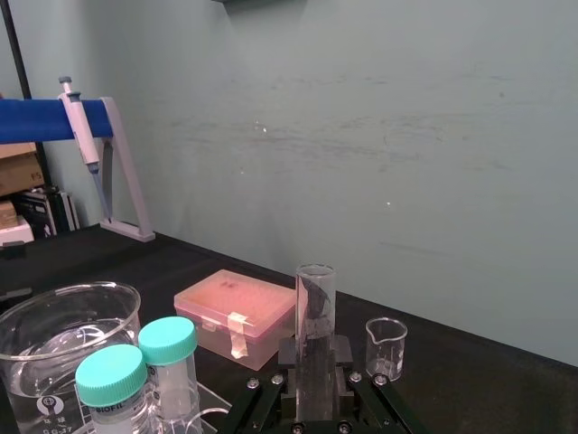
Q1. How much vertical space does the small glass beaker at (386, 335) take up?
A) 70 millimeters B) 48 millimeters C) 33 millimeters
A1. B

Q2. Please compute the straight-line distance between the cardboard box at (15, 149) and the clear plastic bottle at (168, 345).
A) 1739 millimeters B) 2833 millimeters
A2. A

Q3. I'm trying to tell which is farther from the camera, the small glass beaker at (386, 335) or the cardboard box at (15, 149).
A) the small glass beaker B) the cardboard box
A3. B

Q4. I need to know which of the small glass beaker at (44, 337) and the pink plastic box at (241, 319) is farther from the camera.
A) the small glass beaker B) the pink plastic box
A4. B

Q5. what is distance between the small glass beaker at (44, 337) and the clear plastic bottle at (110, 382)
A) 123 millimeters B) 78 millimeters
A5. A

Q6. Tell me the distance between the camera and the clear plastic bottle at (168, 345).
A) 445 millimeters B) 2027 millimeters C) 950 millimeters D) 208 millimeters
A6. D

